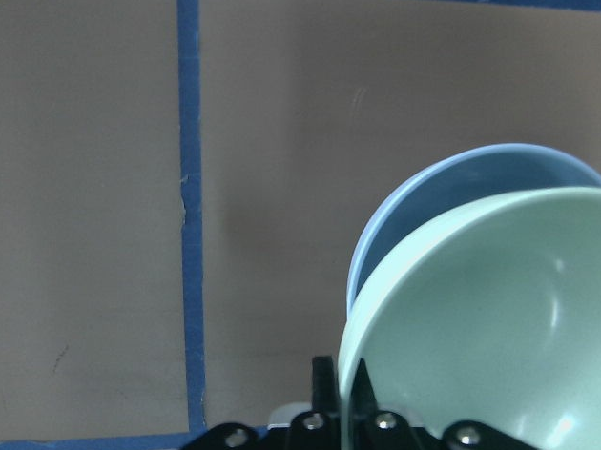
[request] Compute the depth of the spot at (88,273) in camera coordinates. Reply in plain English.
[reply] About 22.5 cm.
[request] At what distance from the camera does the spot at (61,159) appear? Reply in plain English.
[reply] It's roughly 21.3 cm from the lens.
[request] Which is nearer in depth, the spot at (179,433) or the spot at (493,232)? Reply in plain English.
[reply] The spot at (493,232) is closer.
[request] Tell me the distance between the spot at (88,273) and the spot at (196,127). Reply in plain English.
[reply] 9.2 cm or so.
